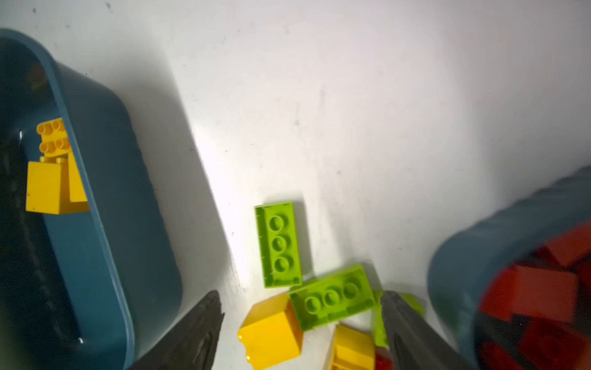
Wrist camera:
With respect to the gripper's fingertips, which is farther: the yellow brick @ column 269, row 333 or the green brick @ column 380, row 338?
The yellow brick.
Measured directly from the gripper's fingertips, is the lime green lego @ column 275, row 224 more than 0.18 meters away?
No.
